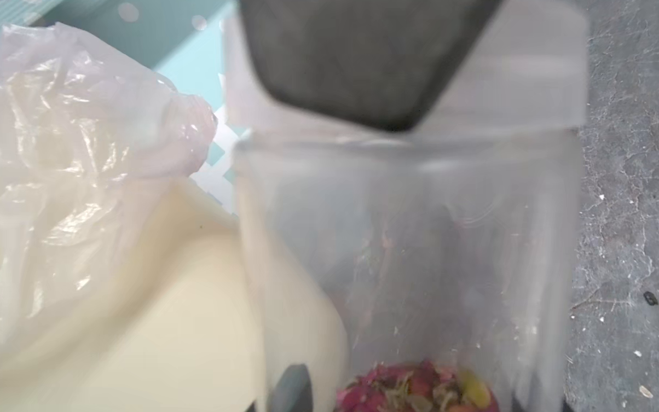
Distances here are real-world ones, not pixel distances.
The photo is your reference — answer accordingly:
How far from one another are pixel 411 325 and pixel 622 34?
0.430m

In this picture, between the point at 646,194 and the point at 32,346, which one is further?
the point at 646,194

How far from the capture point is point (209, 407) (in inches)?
9.29

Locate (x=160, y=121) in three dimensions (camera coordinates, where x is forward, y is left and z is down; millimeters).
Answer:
(163, 64, -32)

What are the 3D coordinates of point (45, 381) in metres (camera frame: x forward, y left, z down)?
(0.194, 0.117, 0.069)

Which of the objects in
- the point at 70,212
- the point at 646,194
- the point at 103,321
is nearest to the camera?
the point at 70,212

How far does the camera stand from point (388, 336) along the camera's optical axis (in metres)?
0.074

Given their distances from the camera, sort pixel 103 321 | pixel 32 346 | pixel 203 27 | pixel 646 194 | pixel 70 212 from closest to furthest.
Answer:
pixel 70 212, pixel 32 346, pixel 103 321, pixel 646 194, pixel 203 27

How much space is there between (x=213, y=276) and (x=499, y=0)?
202mm

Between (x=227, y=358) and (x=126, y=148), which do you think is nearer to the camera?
(x=126, y=148)

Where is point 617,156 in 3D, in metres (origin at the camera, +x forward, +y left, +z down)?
(0.253, -0.233, -0.037)

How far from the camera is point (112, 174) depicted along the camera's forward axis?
0.154 metres

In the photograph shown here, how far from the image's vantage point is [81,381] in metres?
0.200

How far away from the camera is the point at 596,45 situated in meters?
0.338

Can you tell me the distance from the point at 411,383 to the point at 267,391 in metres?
0.031

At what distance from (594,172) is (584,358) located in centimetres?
14.1

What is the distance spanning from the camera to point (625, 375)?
18.1 cm

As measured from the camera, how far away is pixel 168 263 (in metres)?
0.203

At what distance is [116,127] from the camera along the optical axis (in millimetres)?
154

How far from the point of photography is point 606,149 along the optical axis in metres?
0.264

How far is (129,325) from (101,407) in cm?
3.9

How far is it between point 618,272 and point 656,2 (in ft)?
1.030
